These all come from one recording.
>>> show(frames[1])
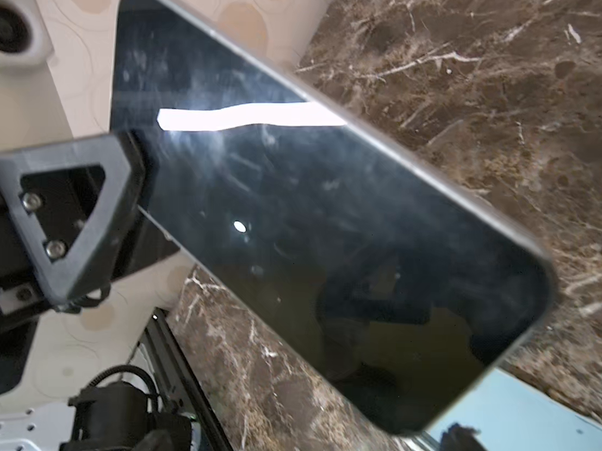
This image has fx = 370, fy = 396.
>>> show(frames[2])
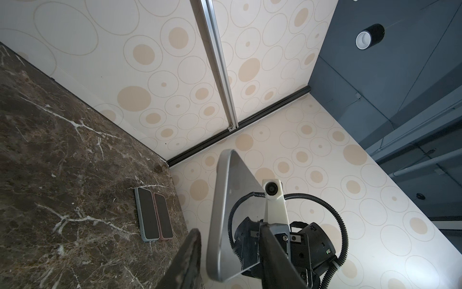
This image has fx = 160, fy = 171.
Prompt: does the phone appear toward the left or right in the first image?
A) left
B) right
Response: B

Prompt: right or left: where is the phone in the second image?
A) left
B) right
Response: A

